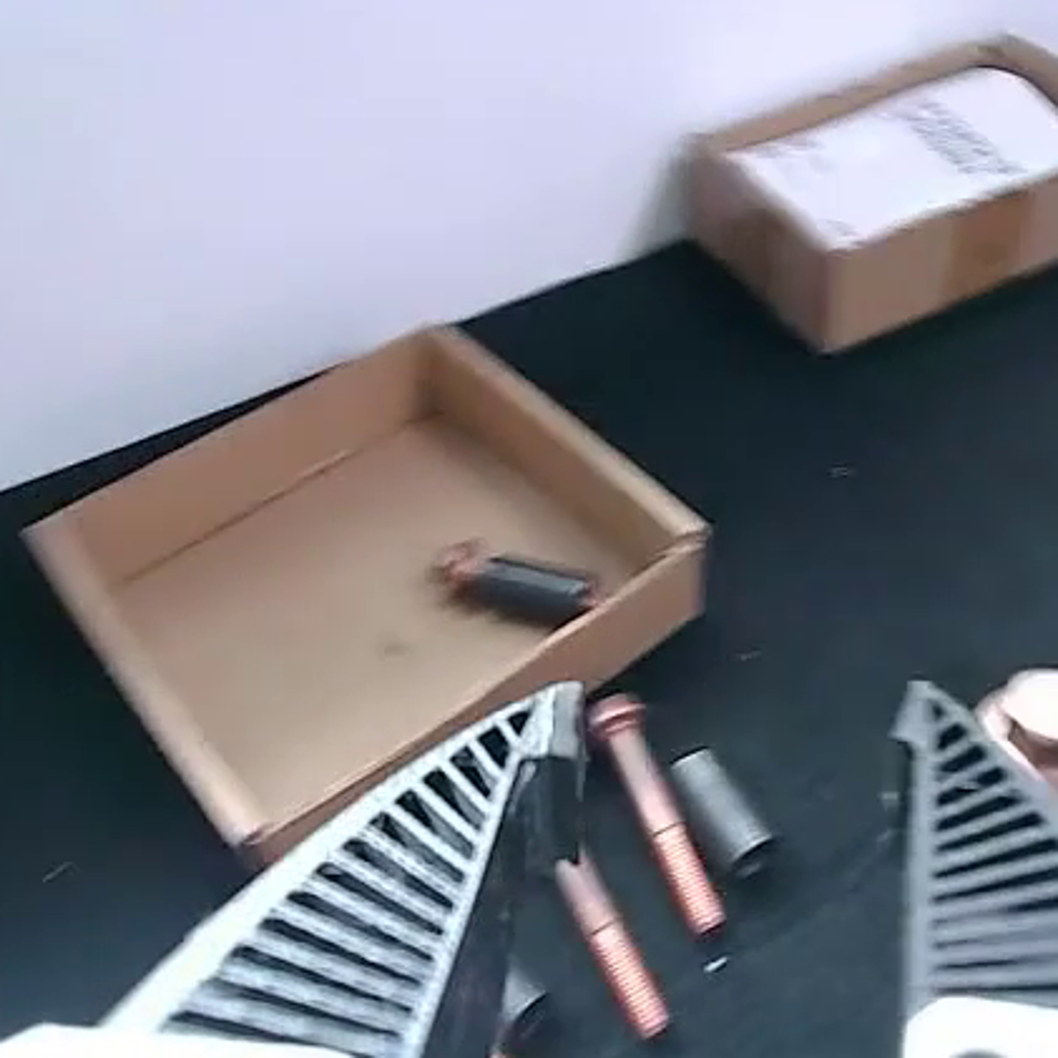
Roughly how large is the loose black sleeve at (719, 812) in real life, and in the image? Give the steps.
Actual span ≈ 3.8 cm
Edge pixels: (686, 755), (755, 873)
Span in pixels = √((755 − 686)² + (873 − 755)²) = 137 px
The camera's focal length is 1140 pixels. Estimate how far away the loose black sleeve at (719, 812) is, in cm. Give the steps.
Distance = focal length × actual span / span in pixels = 1140 × 3.8 / 137 = 31.6 cm
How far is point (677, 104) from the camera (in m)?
0.48
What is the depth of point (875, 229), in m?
0.43
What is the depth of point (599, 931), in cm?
29.8
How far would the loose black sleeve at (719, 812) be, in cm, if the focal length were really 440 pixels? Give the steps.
Distance = focal length × actual span / span in pixels = 440 × 3.8 / 137 = 12.2 cm
